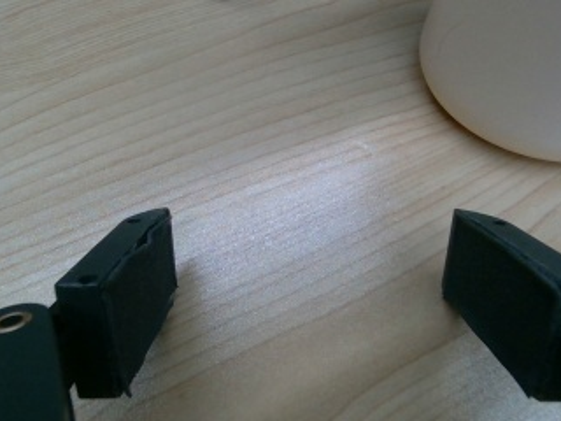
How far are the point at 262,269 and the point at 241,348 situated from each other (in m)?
0.022

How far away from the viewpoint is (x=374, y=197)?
0.395ft

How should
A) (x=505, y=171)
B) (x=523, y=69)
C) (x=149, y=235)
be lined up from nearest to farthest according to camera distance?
(x=149, y=235)
(x=523, y=69)
(x=505, y=171)

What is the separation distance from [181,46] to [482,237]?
132 mm

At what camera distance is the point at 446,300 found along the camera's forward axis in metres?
0.104

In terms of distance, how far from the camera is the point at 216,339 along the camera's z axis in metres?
0.099

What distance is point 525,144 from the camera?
0.120 metres

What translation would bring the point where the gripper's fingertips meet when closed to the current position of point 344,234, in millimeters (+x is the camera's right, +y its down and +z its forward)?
(12, -1, 0)

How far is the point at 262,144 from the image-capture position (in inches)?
5.10

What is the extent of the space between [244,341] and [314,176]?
0.182ft

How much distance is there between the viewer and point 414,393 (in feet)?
0.307

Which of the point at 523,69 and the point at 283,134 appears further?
the point at 283,134

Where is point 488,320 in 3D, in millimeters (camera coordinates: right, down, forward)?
(41, 22, 76)

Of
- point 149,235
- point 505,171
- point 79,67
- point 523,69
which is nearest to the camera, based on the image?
point 149,235

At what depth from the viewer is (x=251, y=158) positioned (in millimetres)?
127

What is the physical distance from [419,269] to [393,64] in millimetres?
85

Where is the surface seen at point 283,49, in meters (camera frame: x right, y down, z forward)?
(0.001, -0.064, 0.153)

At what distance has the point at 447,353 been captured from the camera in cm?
9.8

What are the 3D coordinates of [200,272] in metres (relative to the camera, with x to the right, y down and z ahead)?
(-0.023, 0.018, 0.107)

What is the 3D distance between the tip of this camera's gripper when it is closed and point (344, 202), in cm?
1.7

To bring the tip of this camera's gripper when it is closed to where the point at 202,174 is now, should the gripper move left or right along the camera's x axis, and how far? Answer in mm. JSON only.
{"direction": "left", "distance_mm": 32}

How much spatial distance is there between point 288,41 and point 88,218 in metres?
0.103

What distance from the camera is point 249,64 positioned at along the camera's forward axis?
149mm

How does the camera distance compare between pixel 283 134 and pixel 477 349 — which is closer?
pixel 477 349

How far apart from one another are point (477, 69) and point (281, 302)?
3.58 inches

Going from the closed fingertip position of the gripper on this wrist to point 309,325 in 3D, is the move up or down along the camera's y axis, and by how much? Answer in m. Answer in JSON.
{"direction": "down", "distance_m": 0.023}
